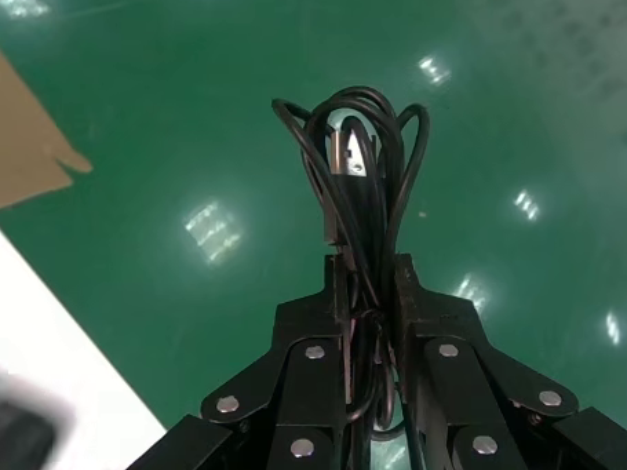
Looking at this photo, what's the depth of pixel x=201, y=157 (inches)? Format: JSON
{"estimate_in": 24.8}
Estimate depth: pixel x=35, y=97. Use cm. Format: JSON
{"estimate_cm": 53.0}
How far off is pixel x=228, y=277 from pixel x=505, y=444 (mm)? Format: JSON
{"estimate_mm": 517}
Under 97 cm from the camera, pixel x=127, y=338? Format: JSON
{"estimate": true}
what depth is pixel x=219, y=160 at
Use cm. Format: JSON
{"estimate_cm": 64.5}
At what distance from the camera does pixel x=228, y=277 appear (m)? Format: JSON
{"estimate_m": 0.591}
